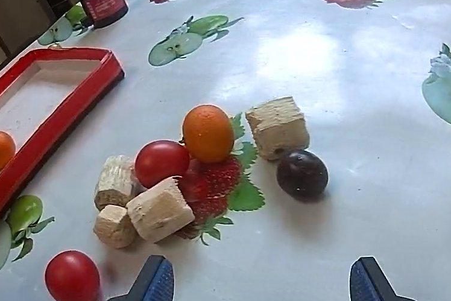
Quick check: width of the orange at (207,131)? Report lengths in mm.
30 mm wide.

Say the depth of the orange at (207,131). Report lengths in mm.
Close to 213 mm.

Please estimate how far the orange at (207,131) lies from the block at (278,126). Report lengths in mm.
It comes to 42 mm.

